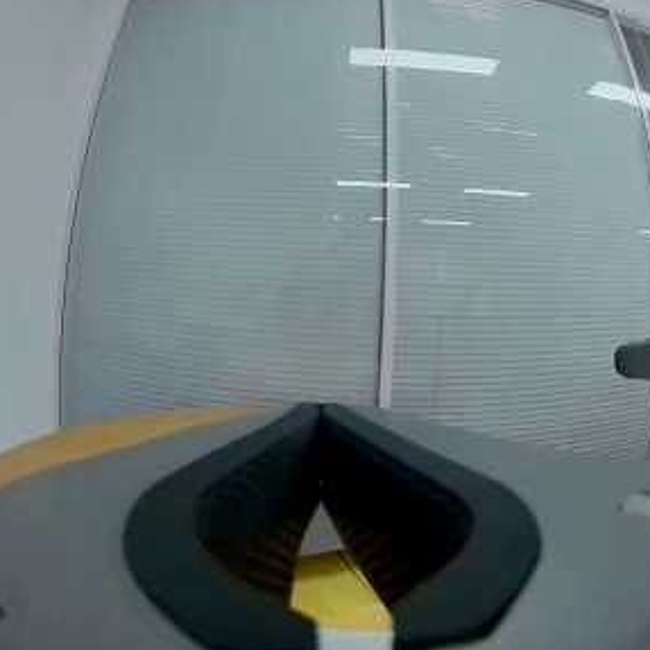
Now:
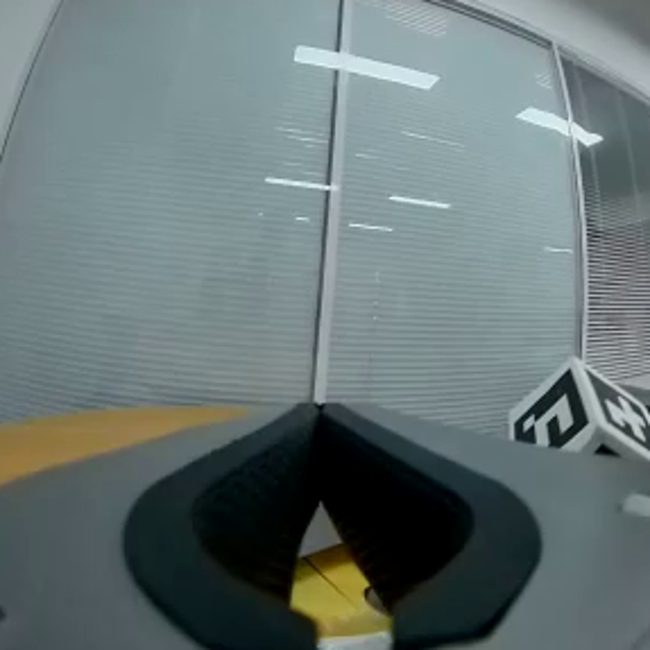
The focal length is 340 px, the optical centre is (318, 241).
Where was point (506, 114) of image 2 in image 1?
[569, 92]
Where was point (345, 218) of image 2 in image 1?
[407, 214]
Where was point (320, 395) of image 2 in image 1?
[384, 397]
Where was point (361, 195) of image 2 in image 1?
[422, 193]
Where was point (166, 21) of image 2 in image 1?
[217, 45]
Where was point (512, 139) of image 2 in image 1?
[578, 117]
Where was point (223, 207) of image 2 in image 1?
[287, 216]
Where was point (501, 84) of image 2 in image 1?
[562, 62]
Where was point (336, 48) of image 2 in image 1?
[382, 46]
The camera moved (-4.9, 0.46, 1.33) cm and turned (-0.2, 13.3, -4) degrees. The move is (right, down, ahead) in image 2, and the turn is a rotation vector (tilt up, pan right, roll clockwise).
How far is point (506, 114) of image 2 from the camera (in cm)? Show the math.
Same point in image 1: (569, 92)
Lens distortion: too large to triangulate
Depth by eye ≈ 127.8 cm
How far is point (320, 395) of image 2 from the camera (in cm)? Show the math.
Same point in image 1: (384, 397)
Lens distortion: too large to triangulate
Depth by eye ≈ 95.3 cm
